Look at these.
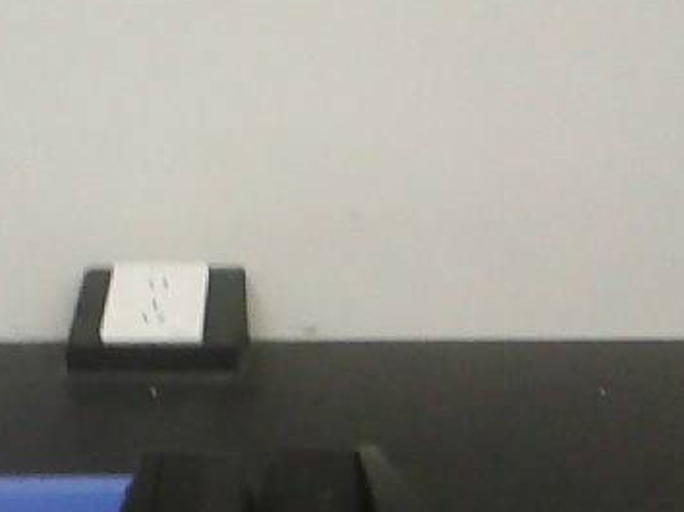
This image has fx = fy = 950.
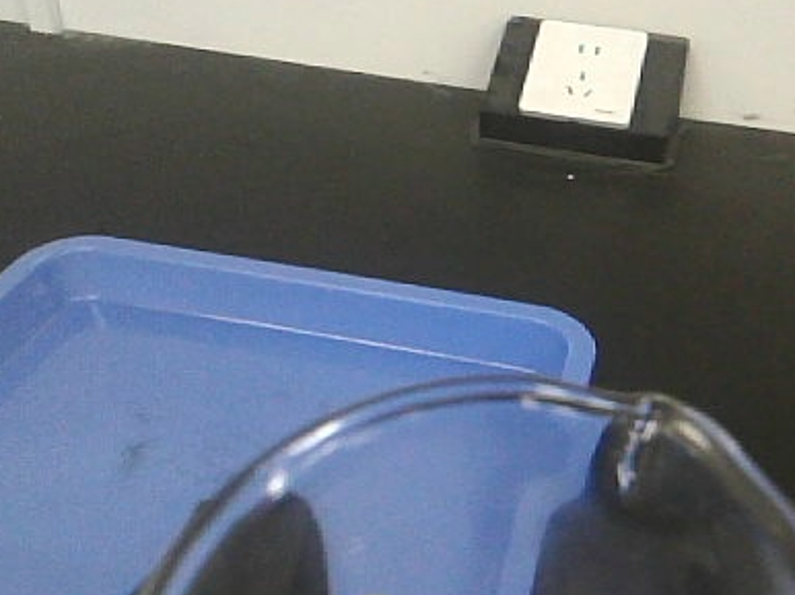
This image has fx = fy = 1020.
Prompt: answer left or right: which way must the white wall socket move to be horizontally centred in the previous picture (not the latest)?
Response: Right.

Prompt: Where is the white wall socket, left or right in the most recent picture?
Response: Right.

